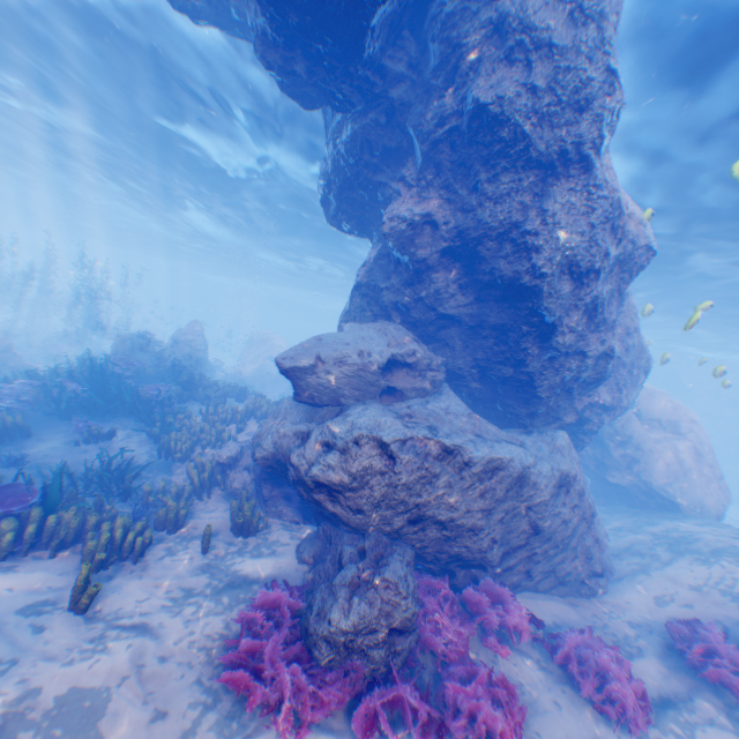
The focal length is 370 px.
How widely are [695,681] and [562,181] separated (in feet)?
31.3

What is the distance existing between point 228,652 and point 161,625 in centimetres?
134

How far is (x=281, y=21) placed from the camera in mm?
6539

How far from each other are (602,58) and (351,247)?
21761 mm

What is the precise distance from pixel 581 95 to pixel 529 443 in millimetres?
6904

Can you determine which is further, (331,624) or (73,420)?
(73,420)

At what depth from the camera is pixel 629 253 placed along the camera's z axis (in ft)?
27.7

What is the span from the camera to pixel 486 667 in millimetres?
5539

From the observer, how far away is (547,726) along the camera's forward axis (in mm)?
5430

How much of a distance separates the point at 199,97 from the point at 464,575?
17.8 metres

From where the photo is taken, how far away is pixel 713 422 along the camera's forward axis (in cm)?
3488

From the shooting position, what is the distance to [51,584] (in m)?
5.65

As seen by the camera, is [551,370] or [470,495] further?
[551,370]

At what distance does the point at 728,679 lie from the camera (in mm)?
6289

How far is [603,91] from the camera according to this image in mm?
6773

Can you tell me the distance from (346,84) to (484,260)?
4665 millimetres

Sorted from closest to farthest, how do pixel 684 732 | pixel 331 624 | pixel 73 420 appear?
pixel 331 624, pixel 684 732, pixel 73 420

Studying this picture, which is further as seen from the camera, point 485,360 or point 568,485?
point 485,360

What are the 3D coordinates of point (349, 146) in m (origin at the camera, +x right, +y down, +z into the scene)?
(-0.48, -5.36, 8.87)

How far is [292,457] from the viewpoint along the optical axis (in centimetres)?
696

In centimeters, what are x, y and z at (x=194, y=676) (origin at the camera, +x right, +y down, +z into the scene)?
(-225, 394, 475)

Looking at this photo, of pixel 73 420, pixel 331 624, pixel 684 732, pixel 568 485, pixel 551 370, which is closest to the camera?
pixel 331 624

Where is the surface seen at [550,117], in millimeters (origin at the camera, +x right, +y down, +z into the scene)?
(3353, -4681, 6855)
